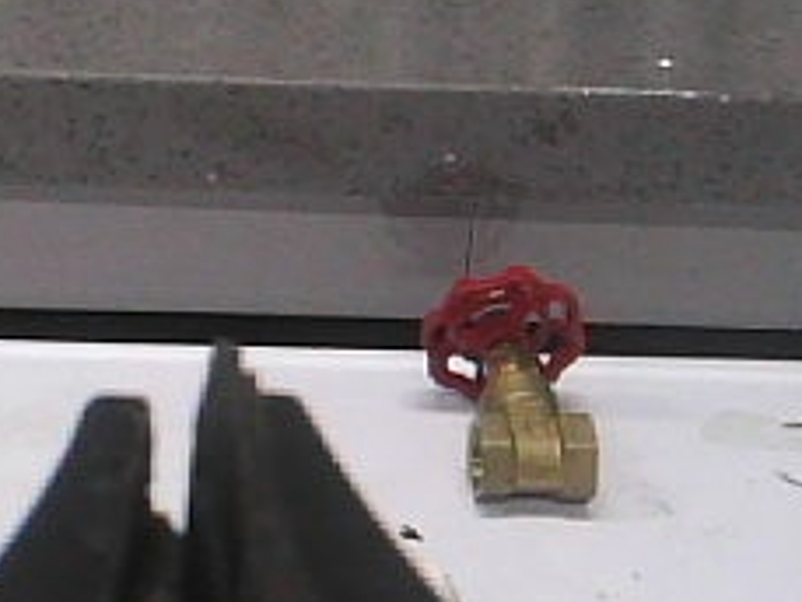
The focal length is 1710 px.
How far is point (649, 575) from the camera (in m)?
0.467
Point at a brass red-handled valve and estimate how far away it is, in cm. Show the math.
Position in the image: (499, 309)
Endpoints: (424, 348), (581, 312)
Size in the image = √((581 - 424)² + (348 - 312)²) = 161 px
Real size ≈ 5.0 cm
Depth = focal length · real size / size in the image = 1710 · 5.0 / 161 = 53.1 cm
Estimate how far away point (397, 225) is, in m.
0.580
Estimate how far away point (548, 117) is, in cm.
55.9
